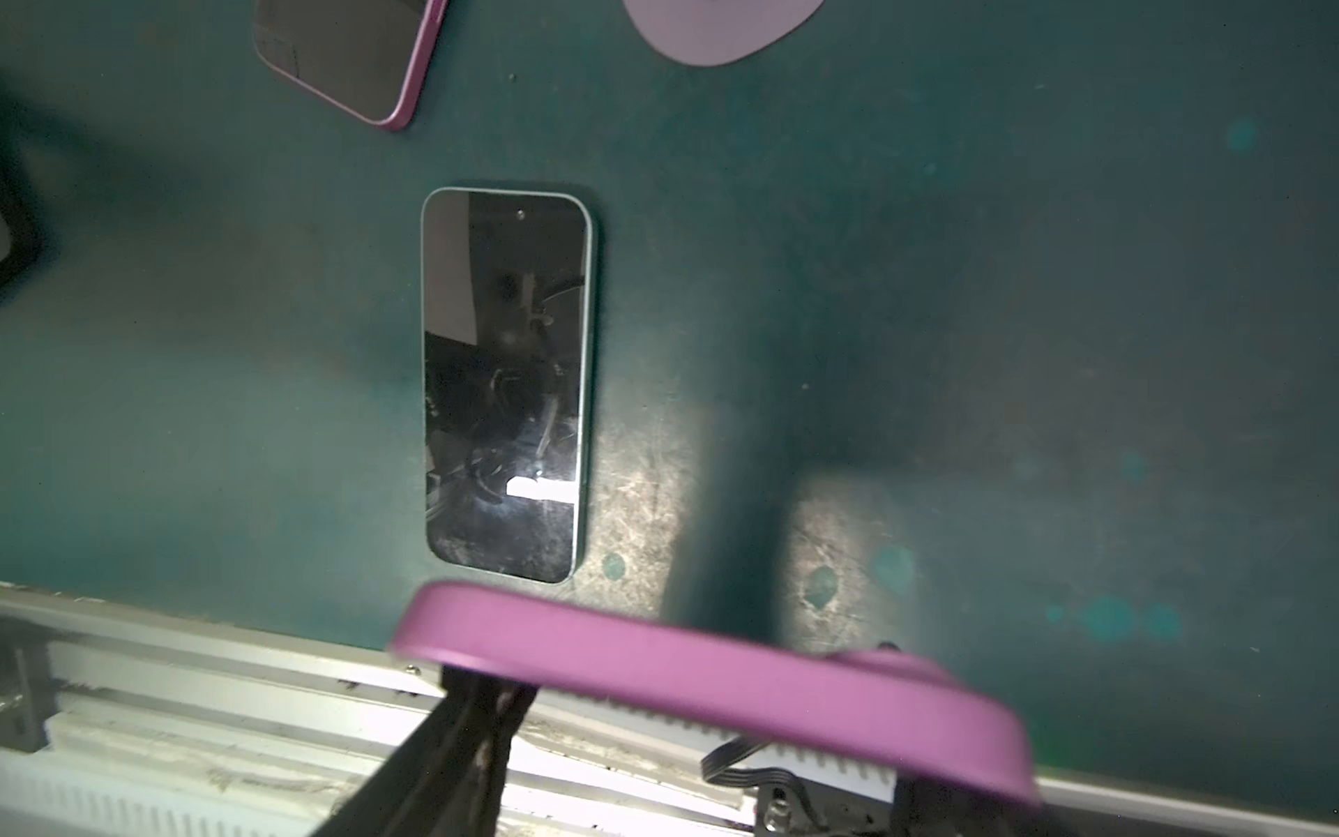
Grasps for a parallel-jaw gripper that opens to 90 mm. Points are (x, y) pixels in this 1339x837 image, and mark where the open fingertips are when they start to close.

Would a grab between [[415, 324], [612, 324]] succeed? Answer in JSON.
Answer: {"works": true}

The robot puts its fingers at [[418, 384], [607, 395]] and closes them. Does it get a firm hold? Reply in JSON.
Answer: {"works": true}

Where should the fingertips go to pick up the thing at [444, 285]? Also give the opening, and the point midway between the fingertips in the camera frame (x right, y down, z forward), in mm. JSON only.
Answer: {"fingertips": [[414, 384], [612, 409]], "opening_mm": 90, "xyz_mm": [-77, -3, 197]}

